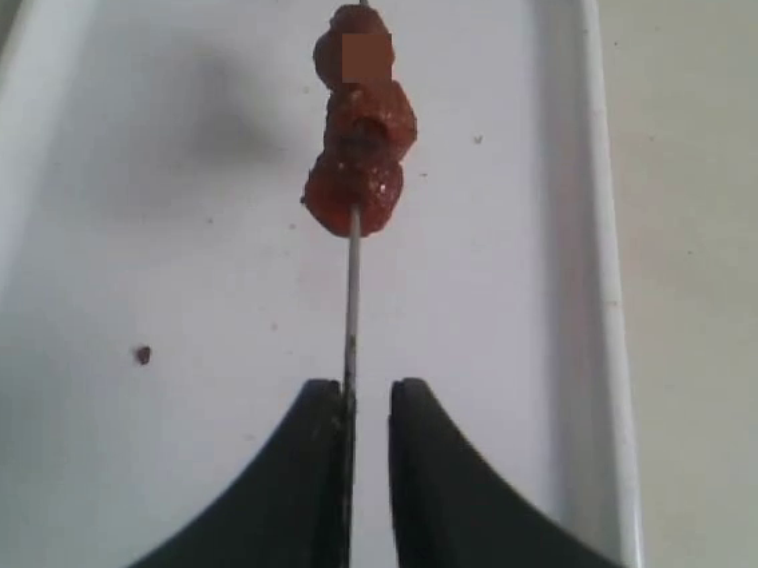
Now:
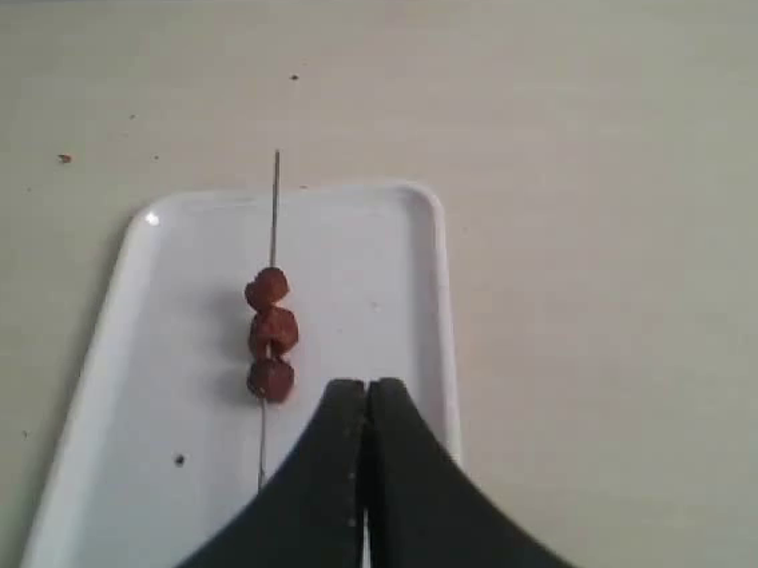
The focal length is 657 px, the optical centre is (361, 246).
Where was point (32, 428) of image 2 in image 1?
out of view
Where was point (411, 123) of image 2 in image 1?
out of view
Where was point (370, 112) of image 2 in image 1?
out of view
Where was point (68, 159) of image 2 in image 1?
out of view
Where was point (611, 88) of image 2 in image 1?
out of view
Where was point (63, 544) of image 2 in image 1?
out of view
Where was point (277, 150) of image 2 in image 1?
out of view
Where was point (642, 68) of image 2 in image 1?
out of view
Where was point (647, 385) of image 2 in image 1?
out of view
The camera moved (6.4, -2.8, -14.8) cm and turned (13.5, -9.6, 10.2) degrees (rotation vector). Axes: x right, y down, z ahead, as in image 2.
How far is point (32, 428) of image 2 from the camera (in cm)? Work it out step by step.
Match in image 1: out of view, so can't triangulate
Depth ≈ 34.7 cm
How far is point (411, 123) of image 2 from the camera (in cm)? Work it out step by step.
Match in image 1: out of view, so can't triangulate
Depth ≈ 45.3 cm
